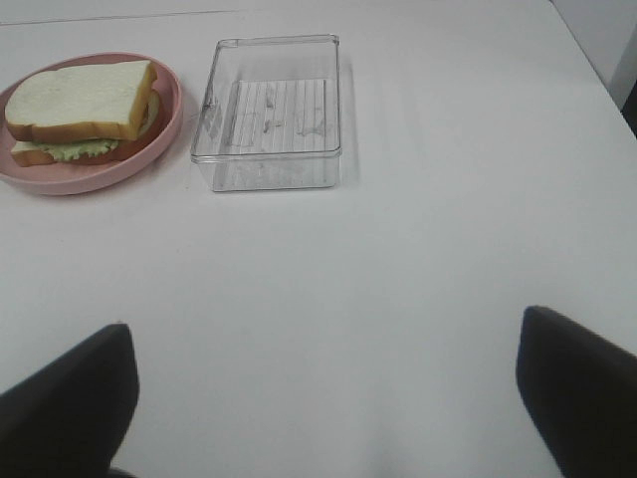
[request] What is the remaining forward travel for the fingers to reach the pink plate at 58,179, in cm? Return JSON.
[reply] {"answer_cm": 35.9}
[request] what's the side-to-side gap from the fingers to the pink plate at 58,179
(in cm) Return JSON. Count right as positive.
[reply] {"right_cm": -23.7}
